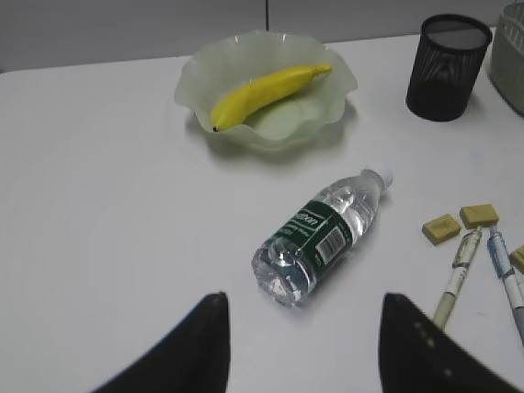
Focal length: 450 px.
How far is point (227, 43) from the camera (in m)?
0.596
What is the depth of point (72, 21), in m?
0.605
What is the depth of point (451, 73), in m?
0.526
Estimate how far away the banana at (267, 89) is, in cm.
55.4
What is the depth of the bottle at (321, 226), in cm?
40.6
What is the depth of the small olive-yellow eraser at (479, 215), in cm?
43.8
